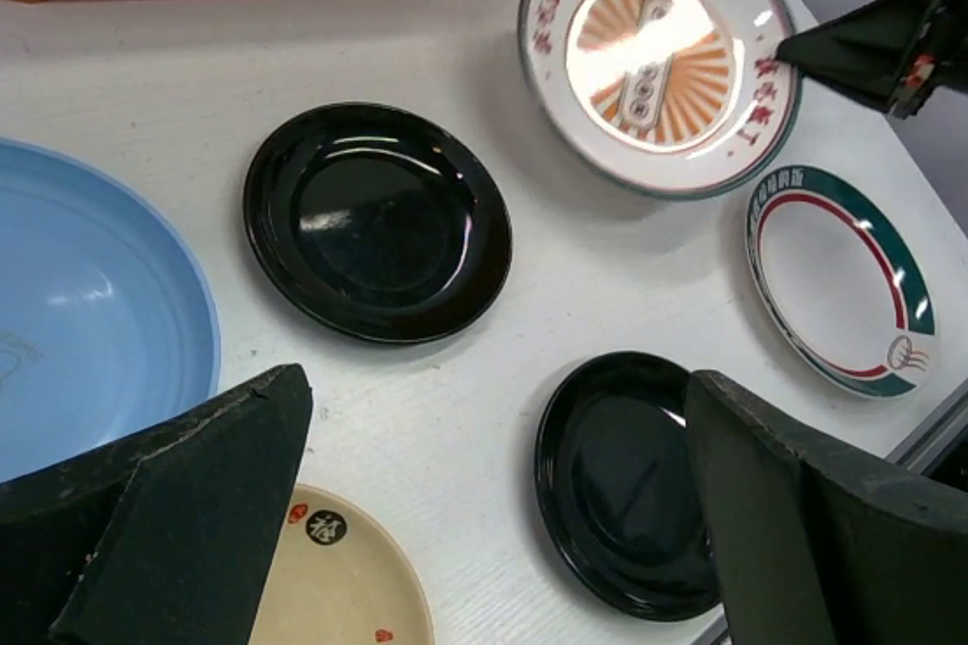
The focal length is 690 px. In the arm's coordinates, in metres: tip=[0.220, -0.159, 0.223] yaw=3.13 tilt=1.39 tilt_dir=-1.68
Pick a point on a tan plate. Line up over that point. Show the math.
Tan plate: pixel (328, 617)
Where the gripper would land: (311, 528)
Gap right in the picture ≈ 0.013 m
Gap up in the picture ≈ -0.036 m
Picture right, in the arm's axes = (cos(yaw), sin(yaw)) = (cos(3.13), sin(3.13)) = (-1.000, 0.012)
Picture up, in the arm's axes = (-sin(yaw), cos(yaw)) = (-0.012, -1.000)
Move = gap right · picture right + gap up · picture up = 0.013 · (-1.000, 0.012) + (-0.036) · (-0.012, -1.000) = (-0.013, 0.036) m
Target = tip + move = (0.220, -0.159) + (-0.013, 0.036) = (0.207, -0.123) m
Distance to move = √((-0.013)² + 0.036²) = 0.038 m
Already lined up (within 0.02 m)? 0.038 ≥ 0.02, so no
